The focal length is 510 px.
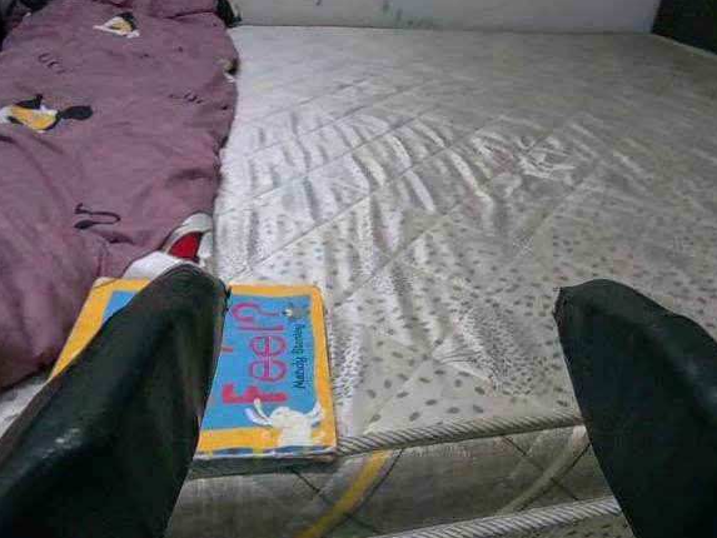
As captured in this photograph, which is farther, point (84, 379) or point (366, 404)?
point (366, 404)

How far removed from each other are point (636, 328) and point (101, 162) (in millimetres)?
612

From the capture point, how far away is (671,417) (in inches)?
2.70

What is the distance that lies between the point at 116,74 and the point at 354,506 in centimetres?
81.7

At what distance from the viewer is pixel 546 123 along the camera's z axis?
847 mm

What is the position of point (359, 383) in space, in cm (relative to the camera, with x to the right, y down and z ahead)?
(0.1, 8.2, 36.5)

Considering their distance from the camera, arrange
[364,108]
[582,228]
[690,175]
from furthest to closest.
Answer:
[364,108] > [690,175] > [582,228]

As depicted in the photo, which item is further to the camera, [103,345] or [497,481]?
[497,481]

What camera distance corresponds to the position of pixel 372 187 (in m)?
0.617

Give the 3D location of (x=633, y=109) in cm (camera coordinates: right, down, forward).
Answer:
(50.8, -29.4, 94.2)

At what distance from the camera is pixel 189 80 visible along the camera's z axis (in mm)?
838

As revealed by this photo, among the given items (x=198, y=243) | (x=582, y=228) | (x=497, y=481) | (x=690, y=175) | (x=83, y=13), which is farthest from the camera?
(x=83, y=13)

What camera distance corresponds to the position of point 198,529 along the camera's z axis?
30.2cm

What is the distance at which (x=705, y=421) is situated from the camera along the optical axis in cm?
6.3

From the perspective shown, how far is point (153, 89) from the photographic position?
0.794 metres

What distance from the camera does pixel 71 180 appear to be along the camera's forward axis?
0.541 metres

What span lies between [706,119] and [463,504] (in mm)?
911

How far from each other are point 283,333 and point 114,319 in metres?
0.321

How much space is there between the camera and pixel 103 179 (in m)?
0.546

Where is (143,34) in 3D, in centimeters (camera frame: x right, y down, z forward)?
(-43.3, -47.2, 101.8)

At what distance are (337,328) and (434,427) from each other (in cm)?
11.5

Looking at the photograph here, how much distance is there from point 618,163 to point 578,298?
2.387 feet

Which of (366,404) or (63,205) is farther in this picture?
(63,205)
